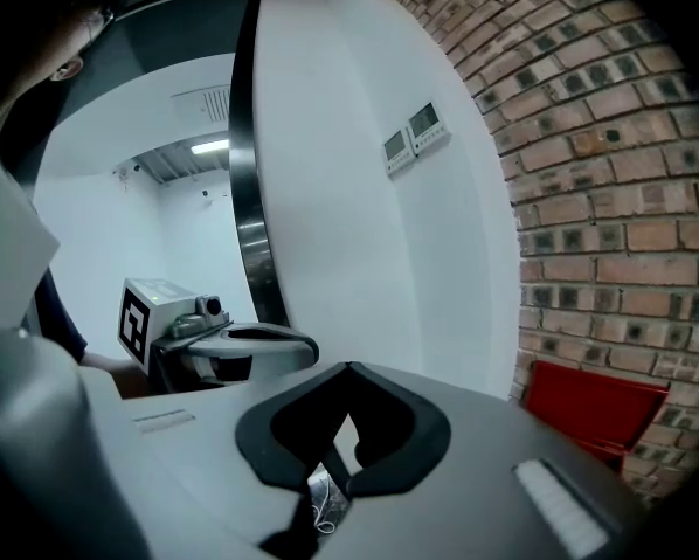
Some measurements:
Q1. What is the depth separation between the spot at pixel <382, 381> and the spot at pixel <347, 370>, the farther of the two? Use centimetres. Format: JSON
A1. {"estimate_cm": 2.0}

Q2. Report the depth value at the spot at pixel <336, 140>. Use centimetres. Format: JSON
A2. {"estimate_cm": 34.5}

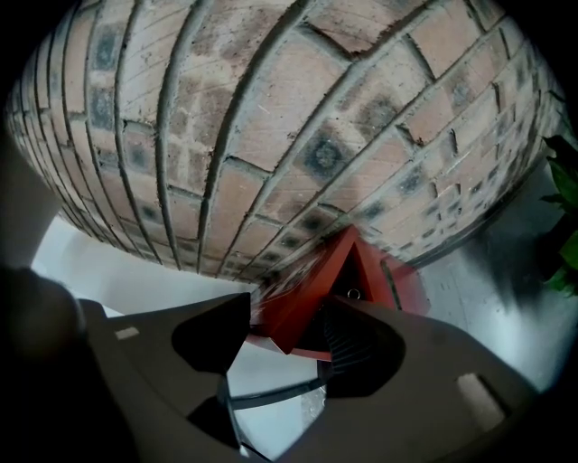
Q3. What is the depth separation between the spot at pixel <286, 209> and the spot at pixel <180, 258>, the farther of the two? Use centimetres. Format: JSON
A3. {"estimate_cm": 11.4}

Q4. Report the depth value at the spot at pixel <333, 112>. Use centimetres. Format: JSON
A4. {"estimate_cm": 8.8}

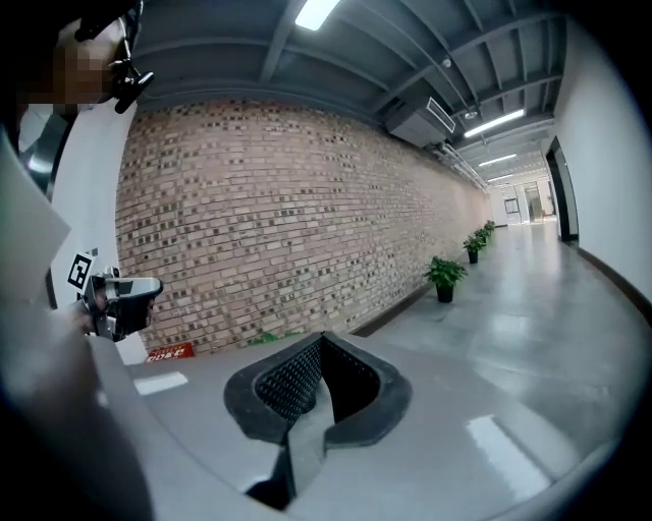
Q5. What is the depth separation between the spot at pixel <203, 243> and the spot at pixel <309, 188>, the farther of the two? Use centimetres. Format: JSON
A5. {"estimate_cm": 40.2}

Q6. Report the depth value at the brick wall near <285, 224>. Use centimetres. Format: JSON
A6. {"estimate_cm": 120.9}

